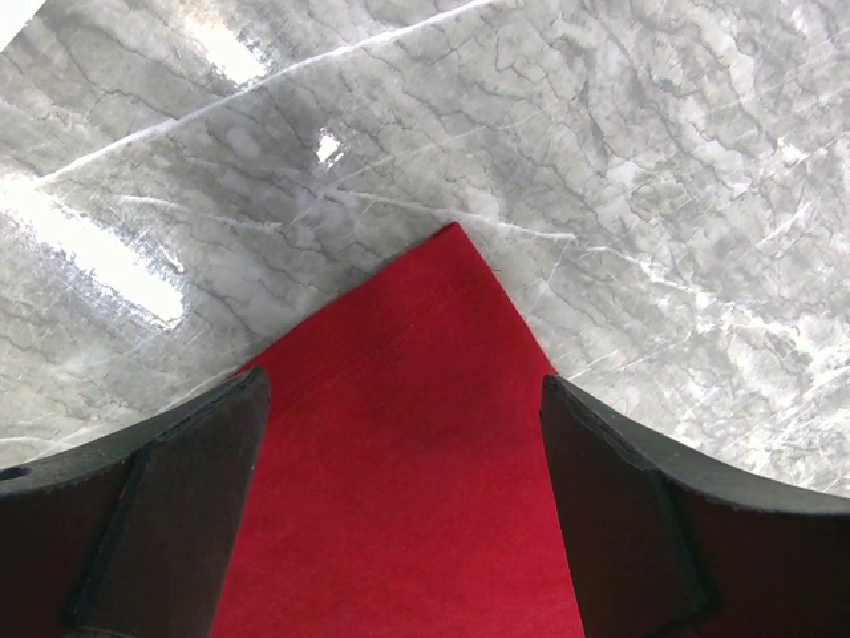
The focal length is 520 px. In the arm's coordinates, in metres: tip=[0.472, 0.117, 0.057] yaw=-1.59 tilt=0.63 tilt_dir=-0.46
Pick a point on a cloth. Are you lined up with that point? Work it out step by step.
Cloth: pixel (403, 517)
Where the gripper would land if lowered straight down: (373, 337)
Offset right in the picture ~ 0.012 m
Offset up in the picture ~ -0.083 m
Picture right, in the arm's axes = (cos(yaw), sin(yaw)) = (cos(-1.59), sin(-1.59)) = (-0.019, -1.000)
Picture up, in the arm's axes = (-sin(yaw), cos(yaw)) = (1.000, -0.019)
Move = offset right * picture right + offset up * picture up = 0.012 * (-0.019, -1.000) + (-0.083) * (1.000, -0.019) = (-0.083, -0.010) m
Goal = tip + move = (0.472, 0.117) + (-0.083, -0.010) = (0.389, 0.107) m
Distance to move = sqrt((-0.083)**2 + (-0.010)**2) = 0.084 m
Lined up (within 0.02 m)? 0.084 >= 0.02, so no
